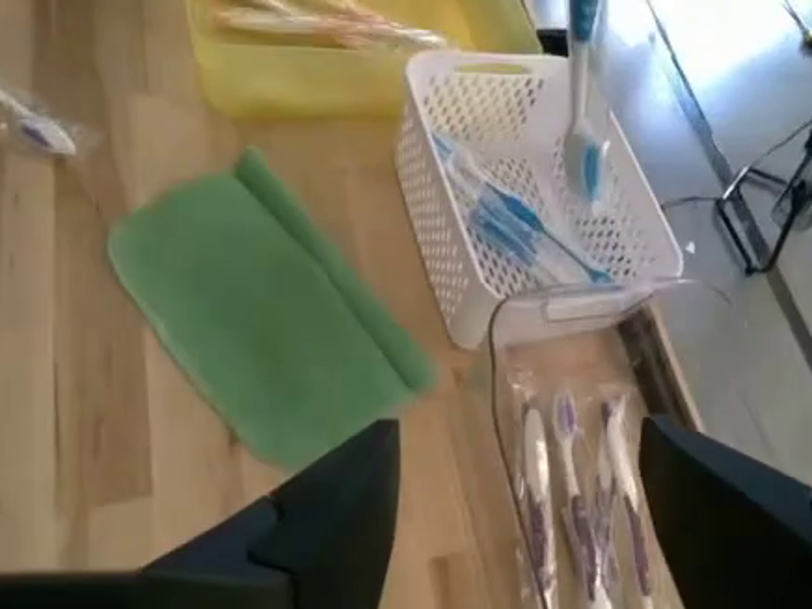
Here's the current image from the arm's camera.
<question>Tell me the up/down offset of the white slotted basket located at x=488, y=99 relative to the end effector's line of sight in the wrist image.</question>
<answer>up: 61 mm</answer>
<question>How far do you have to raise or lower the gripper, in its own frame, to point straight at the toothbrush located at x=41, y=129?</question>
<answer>up: 45 mm</answer>
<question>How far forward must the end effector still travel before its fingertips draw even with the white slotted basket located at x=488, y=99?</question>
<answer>380 mm</answer>
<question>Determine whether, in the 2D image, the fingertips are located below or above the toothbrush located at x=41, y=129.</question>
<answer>below</answer>
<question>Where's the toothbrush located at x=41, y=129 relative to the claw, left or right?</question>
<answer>left</answer>
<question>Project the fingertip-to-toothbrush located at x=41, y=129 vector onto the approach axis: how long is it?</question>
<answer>285 mm</answer>
